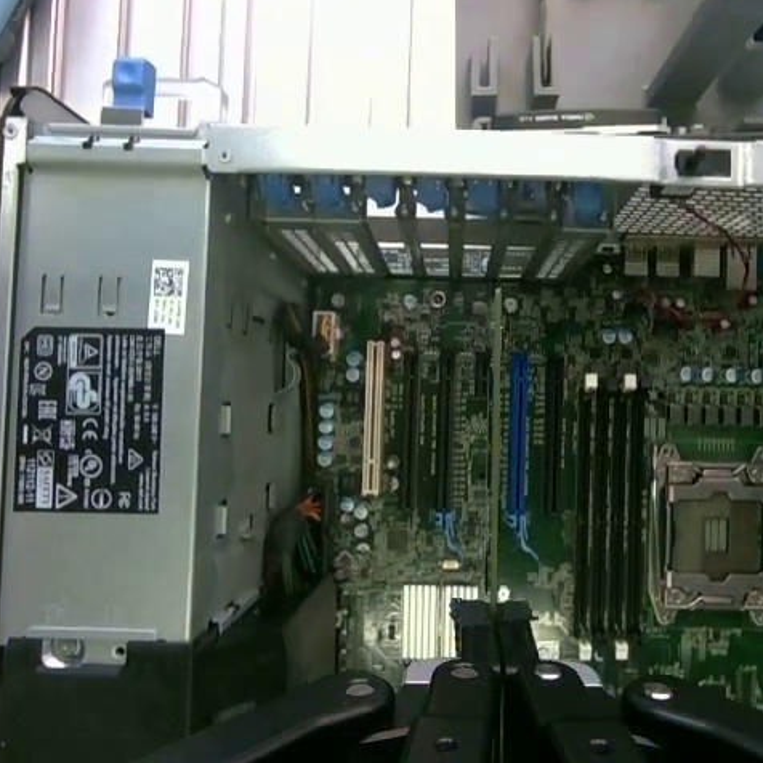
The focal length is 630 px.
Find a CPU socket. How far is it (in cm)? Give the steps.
Location: (715, 540)
Endpoints: (717, 609), (719, 463)
Apparent size = √((719 - 717)² + (609 - 463)²) = 146 px
Real size ≈ 8.2 cm
Distance = focal length × real size / apparent size = 630 × 8.2 / 146 = 35.4 cm
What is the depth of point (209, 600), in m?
0.230
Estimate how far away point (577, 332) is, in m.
0.367
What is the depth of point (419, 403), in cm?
36.0
